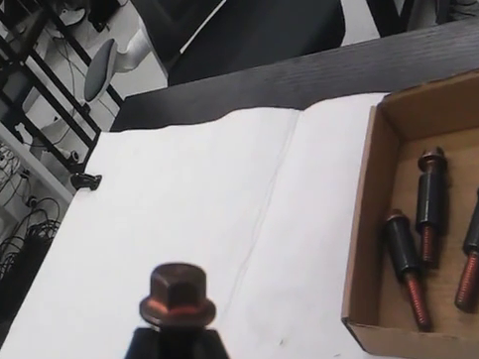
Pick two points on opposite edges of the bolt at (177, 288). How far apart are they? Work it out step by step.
Real size ≈ 1.4 cm
Opposite edges: (177, 263), (177, 327)
Size in the image = 327 - 263 = 64 px
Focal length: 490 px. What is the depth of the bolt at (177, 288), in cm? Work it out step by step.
Distance = focal length * real size / size in the image = 490 * 1.4 / 64 = 10.7 cm
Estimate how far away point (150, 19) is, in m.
1.220
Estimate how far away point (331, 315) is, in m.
0.347
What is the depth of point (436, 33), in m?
0.439
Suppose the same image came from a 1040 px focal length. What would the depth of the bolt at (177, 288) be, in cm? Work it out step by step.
Distance = focal length * real size / size in the image = 1040 * 1.4 / 64 = 22.8 cm
